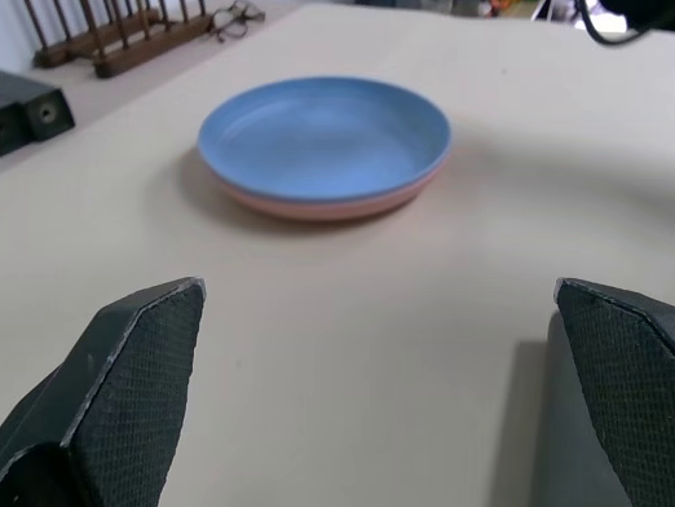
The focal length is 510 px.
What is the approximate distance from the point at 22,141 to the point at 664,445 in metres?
0.531

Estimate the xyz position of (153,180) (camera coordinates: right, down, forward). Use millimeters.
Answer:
(-146, -58, 400)

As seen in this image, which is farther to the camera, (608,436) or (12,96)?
(12,96)

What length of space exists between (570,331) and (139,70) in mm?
616

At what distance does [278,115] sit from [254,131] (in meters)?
0.033

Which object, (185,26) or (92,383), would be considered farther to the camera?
(185,26)

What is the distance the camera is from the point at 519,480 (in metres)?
0.207

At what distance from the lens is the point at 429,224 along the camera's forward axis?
34.7 cm

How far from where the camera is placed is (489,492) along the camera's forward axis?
20.5cm

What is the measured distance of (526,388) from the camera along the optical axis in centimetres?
24.3

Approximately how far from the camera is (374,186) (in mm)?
361

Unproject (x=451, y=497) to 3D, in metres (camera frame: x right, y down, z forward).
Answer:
(0.046, 0.099, 0.205)

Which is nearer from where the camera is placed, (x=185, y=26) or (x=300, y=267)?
(x=300, y=267)

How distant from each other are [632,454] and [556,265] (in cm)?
25.3

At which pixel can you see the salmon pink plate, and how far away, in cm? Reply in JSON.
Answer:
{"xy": [323, 203], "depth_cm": 31.2}

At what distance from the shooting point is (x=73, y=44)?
25.37 inches

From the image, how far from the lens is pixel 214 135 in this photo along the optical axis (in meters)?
0.398

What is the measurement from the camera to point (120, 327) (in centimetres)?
7.2
